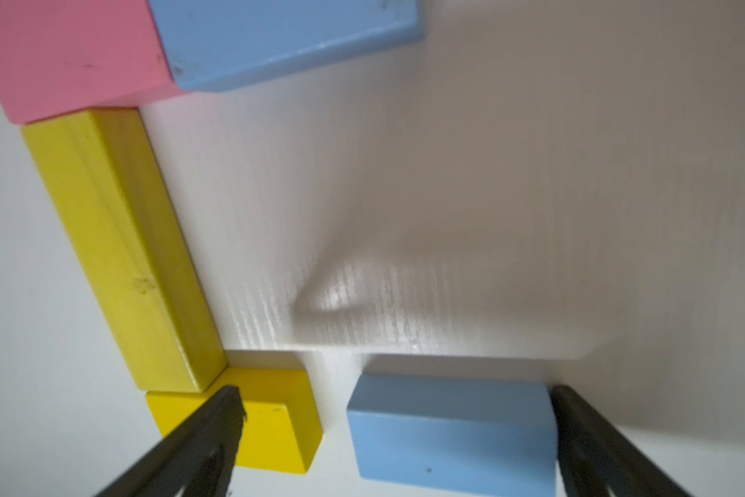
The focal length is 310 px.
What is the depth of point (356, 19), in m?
0.064
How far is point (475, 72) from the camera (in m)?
0.076
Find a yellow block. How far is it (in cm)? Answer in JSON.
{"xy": [91, 150], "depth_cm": 8.8}
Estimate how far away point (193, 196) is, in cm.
10.2
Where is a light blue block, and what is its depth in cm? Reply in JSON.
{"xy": [255, 18], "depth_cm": 6.8}
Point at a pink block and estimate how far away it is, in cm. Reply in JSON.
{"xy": [63, 33], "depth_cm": 7.7}
